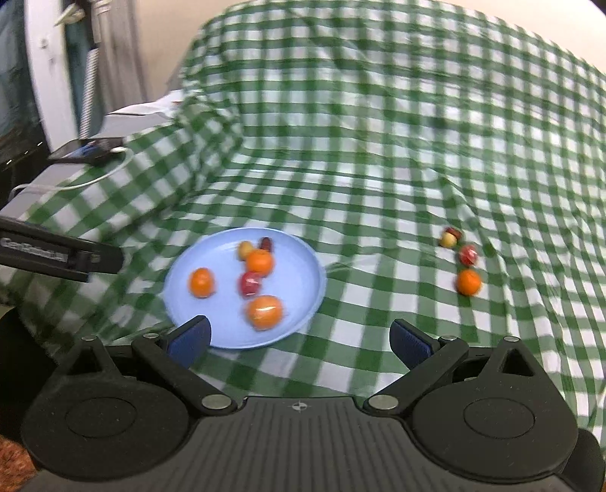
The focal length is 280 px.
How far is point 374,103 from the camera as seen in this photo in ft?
1.86

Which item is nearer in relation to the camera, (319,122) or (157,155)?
(157,155)

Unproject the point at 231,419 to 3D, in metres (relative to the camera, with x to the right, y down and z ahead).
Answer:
(-0.015, 0.035, 0.050)

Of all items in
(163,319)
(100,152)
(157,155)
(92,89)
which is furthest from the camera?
(92,89)

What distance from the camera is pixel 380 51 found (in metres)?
0.51

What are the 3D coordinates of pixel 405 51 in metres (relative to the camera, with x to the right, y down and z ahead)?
(0.238, -0.462, 0.495)

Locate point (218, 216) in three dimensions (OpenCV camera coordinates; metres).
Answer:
(-0.144, -0.064, 0.474)

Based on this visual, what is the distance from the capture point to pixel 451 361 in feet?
0.23

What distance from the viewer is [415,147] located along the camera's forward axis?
1.886 feet

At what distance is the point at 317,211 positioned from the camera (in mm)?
486

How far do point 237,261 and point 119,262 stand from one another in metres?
0.24

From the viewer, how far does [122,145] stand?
0.37 m

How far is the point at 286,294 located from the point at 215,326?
0.10m

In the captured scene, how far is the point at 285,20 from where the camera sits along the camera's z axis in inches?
20.35

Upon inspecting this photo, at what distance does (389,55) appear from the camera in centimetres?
50.8

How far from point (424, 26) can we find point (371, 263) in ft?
1.89

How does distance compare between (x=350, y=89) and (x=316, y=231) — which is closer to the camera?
(x=316, y=231)

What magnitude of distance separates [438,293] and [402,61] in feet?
1.72

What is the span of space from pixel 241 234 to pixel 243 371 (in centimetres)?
20.7

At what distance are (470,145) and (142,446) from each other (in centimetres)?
71.0

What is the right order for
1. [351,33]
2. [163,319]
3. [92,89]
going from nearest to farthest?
[163,319]
[351,33]
[92,89]

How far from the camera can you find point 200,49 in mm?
589

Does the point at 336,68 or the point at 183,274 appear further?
the point at 336,68
